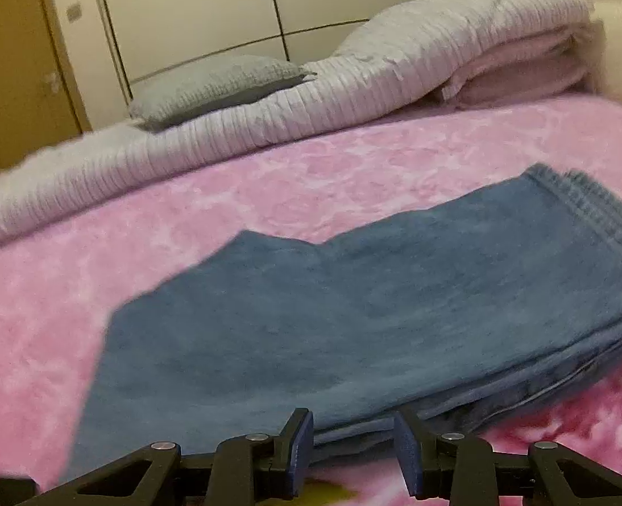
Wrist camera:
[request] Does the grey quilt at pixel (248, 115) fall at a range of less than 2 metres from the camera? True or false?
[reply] True
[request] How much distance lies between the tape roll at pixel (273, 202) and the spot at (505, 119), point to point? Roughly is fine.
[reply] This photo doesn't show any tape roll.
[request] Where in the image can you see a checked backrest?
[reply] I can't find the checked backrest in this picture.
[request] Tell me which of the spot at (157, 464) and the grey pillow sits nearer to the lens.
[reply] The spot at (157, 464)
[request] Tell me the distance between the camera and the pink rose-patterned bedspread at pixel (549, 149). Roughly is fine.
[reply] Roughly 0.56 metres
